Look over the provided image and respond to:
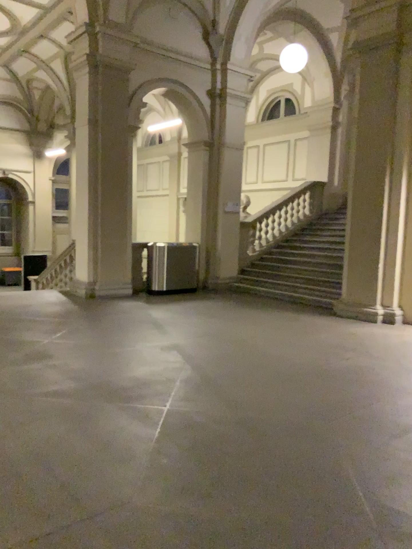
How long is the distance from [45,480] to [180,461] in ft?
2.41

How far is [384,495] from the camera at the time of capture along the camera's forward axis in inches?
93.9

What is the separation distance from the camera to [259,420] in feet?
10.6

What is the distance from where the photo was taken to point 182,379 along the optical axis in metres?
4.03

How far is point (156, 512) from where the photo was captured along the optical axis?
2.17m

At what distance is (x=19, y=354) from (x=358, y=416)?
321cm

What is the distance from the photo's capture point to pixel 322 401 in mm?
3650

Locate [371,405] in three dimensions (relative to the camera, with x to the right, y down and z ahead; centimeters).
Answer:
(130, 107, 359)

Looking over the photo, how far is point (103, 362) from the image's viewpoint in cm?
441

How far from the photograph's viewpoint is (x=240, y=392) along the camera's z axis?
3777 millimetres

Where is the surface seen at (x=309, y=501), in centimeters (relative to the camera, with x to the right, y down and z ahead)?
(52, 117, 229)

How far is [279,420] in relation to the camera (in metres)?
3.26

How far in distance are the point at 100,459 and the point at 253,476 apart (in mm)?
870

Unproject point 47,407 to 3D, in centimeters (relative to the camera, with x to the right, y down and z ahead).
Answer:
(-114, 101, 331)

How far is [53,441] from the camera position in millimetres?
2809
